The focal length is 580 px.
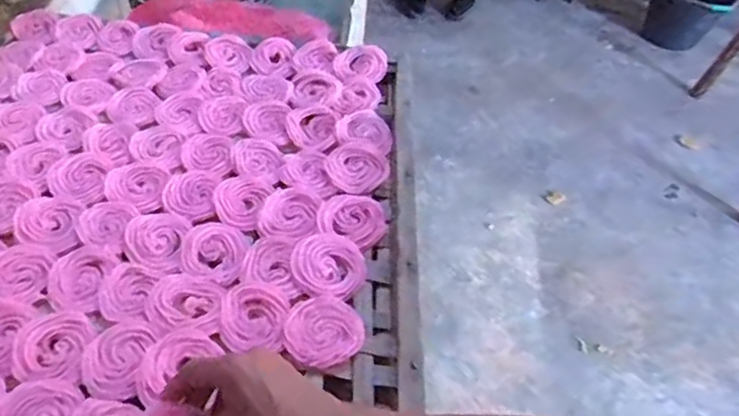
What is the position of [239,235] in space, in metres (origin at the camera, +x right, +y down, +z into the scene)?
(-0.140, 0.029, 0.605)

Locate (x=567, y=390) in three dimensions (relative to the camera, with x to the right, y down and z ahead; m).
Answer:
(0.472, 0.446, 1.584)

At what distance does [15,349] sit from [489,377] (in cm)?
126.6

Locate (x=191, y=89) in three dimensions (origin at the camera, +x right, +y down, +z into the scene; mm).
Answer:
(-239, -160, 738)

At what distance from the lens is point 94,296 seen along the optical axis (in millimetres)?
523

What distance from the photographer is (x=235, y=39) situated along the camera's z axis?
795 millimetres

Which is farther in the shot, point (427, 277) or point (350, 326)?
point (427, 277)

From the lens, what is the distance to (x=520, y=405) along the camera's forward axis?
1.542 m

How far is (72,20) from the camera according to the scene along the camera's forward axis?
79.4 cm

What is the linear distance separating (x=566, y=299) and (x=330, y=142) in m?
1.184

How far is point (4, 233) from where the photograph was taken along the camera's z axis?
1.791ft

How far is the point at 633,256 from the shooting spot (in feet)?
6.031

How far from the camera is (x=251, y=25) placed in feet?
4.268

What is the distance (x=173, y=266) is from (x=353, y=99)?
0.325 metres

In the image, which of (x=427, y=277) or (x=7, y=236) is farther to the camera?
(x=427, y=277)

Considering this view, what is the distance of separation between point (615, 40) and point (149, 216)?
2453 millimetres

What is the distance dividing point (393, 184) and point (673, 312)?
133.1cm

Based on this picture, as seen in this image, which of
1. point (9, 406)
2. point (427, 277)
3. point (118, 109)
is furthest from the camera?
point (427, 277)

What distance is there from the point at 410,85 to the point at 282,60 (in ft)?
4.446

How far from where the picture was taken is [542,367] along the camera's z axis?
1604 mm

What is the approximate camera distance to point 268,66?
787 mm

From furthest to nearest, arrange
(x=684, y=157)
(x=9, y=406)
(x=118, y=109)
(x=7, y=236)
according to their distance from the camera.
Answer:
(x=684, y=157), (x=118, y=109), (x=7, y=236), (x=9, y=406)
